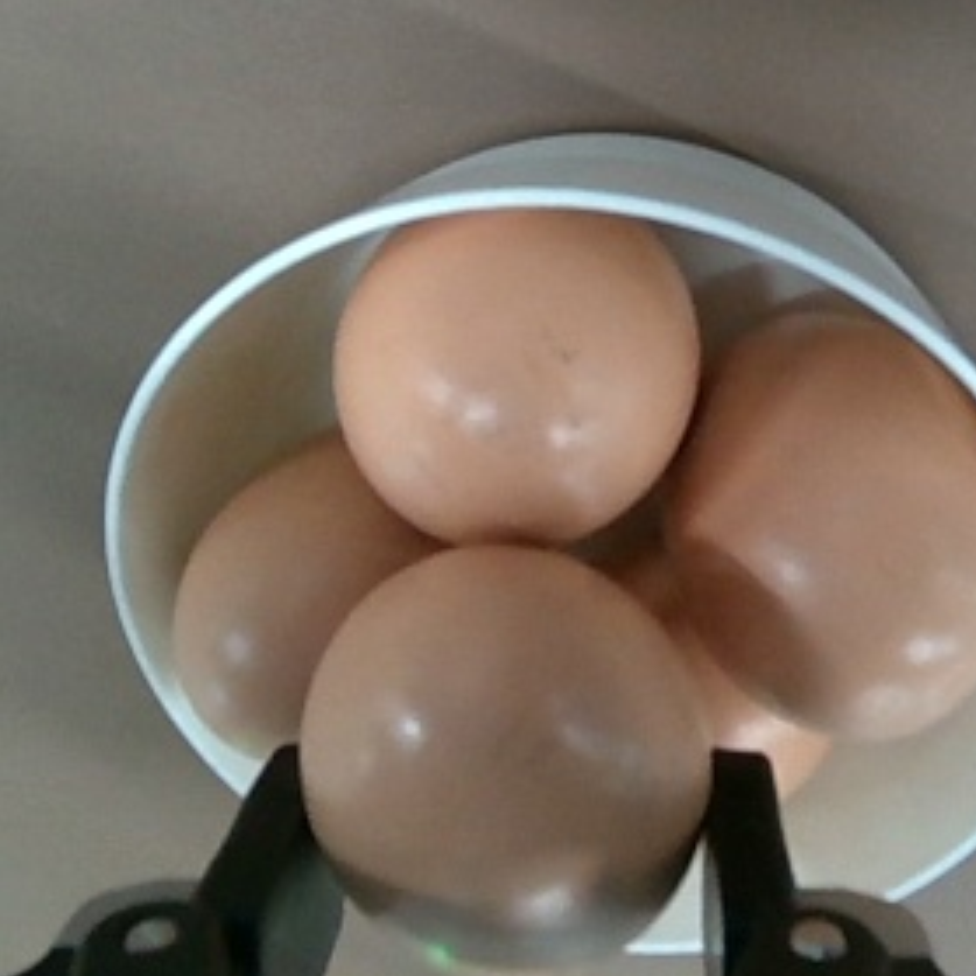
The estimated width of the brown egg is 4.2 cm.
